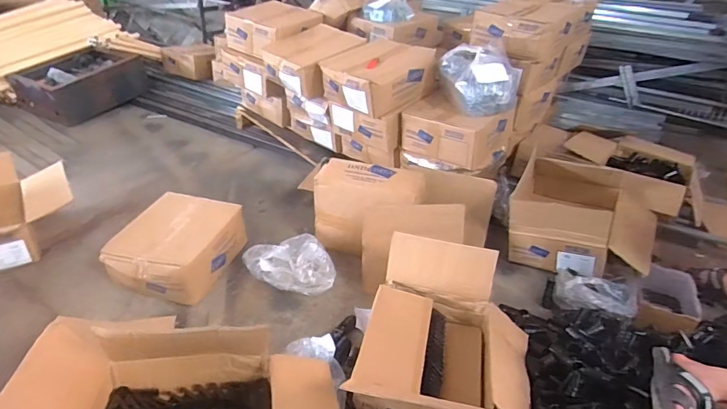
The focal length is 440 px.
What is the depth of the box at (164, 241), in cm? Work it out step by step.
Opposite edges: (103, 247), (244, 246)
Physical span ≈ 42.2 cm
Apparent span = √((244 − 103)² + (247 − 246)²) = 141 px
Distance = focal length × physical span ÷ apparent span = 440 × 42.2 ÷ 141 = 131.7 cm
